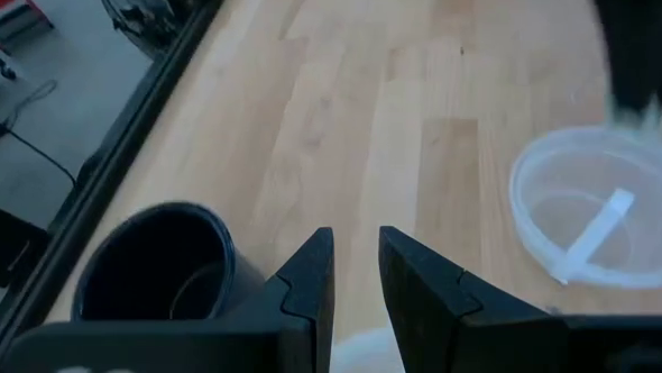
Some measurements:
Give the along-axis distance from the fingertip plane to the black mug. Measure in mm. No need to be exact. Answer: 135 millimeters
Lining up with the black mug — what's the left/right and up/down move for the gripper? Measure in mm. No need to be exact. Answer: left: 125 millimeters, then down: 106 millimeters
